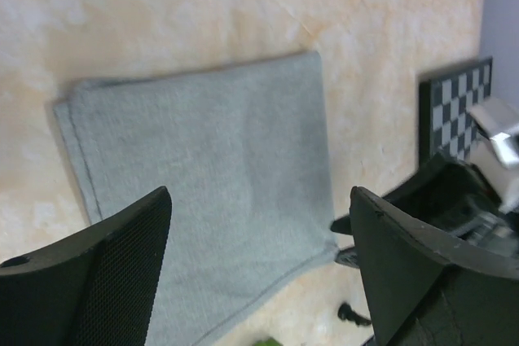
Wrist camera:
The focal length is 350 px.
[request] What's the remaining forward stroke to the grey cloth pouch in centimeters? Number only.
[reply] 12.7
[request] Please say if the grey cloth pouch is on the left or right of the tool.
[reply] left
